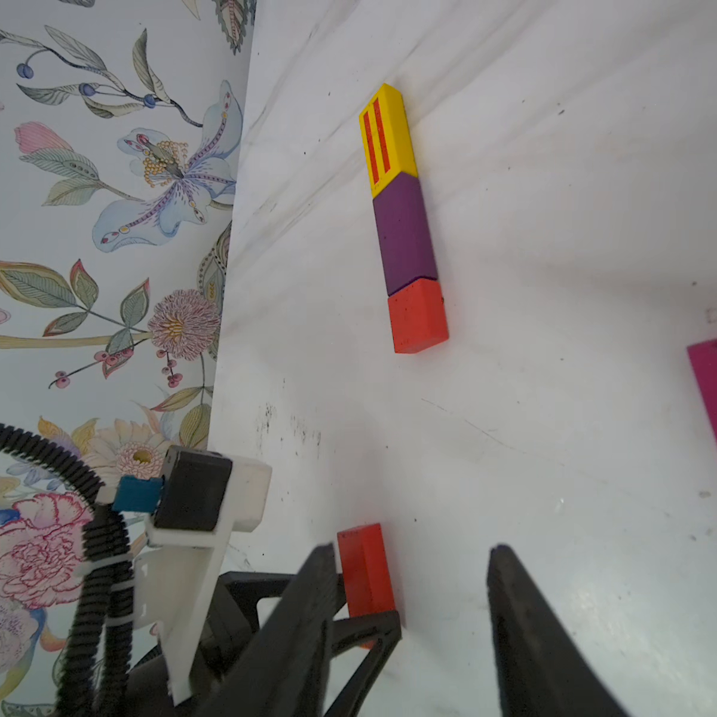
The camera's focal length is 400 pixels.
[INFO] depth of the yellow block at 387,143: 0.230 m
[INFO] measured depth of the small red block at 419,324: 0.204 m
[INFO] length estimate for the matt purple block at 399,207: 0.057 m
[INFO] depth at the matt purple block at 399,207: 0.220 m
